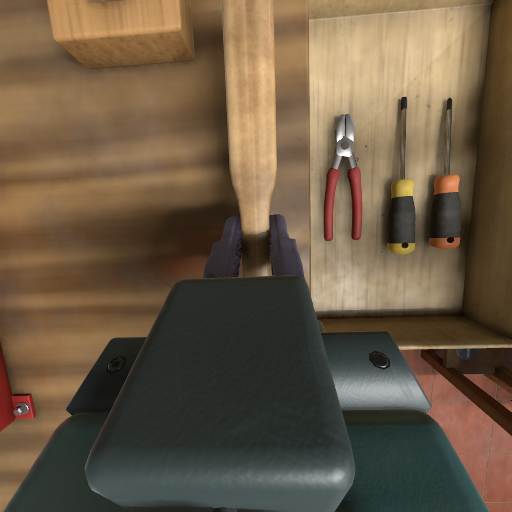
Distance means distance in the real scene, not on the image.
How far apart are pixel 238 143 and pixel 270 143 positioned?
0.064 ft

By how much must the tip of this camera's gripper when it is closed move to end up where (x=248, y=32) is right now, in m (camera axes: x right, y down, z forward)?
(-0.004, -0.105, -0.040)

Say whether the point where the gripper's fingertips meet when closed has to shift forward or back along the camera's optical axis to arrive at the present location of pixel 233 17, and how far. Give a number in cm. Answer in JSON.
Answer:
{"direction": "back", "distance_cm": 4.0}

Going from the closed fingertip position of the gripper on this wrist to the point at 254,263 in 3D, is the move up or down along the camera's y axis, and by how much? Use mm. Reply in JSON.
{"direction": "down", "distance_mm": 28}

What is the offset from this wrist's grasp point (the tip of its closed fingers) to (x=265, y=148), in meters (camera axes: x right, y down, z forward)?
(0.006, -0.043, -0.031)

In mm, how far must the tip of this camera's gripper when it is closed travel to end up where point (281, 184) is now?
67

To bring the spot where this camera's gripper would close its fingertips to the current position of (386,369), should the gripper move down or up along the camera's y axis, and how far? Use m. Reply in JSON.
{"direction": "down", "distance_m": 0.050}

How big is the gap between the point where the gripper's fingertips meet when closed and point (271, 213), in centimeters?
5.3

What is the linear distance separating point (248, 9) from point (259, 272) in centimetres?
15.1

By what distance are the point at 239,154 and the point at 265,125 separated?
23 mm

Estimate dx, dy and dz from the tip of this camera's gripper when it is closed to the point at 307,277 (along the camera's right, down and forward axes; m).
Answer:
(0.051, 0.044, 0.056)

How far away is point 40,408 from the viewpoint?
0.259 m

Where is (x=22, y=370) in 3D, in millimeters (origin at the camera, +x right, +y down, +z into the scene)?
(-264, 130, 253)

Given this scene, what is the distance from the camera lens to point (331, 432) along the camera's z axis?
26 millimetres

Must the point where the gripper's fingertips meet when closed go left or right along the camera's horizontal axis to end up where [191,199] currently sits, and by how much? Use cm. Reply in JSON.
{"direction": "left", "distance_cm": 6.2}

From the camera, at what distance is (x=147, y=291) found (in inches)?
9.14

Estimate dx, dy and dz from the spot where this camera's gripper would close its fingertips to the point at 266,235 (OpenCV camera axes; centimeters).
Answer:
(0.7, 0.9, -2.3)

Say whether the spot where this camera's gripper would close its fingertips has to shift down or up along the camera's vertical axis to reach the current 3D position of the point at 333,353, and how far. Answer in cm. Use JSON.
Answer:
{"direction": "down", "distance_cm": 4.8}

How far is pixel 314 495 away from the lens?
0.024m

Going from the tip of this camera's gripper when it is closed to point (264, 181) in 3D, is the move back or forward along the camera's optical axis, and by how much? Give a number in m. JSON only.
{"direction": "back", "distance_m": 0.028}
